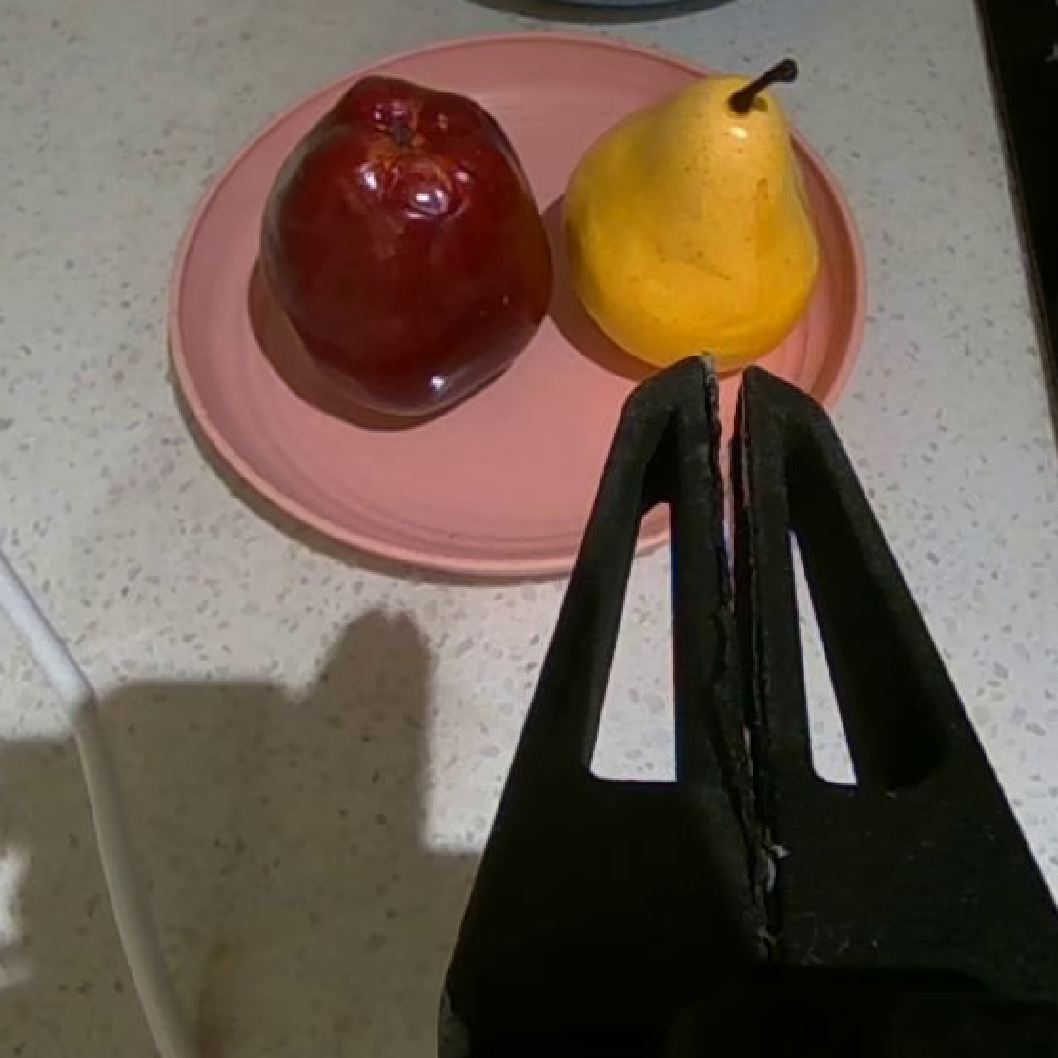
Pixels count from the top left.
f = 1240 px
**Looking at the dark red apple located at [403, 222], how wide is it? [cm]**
Probably around 7.2 cm.

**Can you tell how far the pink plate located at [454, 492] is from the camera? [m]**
It's roughly 0.323 m from the lens.

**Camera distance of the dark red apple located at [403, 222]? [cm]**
Maybe 27.8 cm.

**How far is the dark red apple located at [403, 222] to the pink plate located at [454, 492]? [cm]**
Around 7.7 cm.

